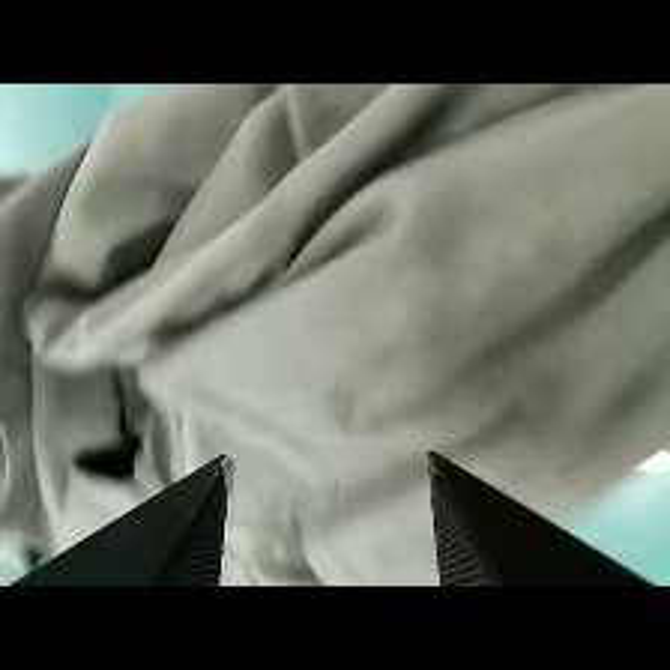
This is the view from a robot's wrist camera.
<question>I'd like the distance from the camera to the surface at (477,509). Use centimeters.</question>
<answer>Approximately 13.0 centimeters.</answer>
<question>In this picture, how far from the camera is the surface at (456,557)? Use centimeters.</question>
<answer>14.0 centimeters from the camera.</answer>
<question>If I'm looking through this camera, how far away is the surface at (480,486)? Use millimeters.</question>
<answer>Maybe 141 millimeters.</answer>
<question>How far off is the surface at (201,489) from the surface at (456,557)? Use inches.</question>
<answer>Roughly 2.1 inches in a straight line.</answer>
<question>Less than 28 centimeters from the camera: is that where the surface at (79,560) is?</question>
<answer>Yes</answer>
